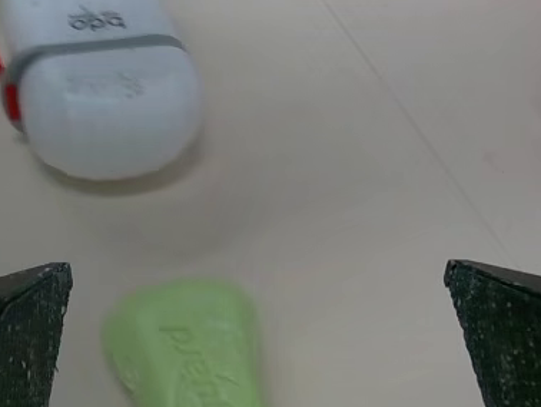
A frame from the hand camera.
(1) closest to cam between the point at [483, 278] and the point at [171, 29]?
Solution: The point at [483, 278].
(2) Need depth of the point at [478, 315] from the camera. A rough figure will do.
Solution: 0.10 m.
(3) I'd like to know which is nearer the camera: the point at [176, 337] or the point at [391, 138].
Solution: The point at [176, 337].
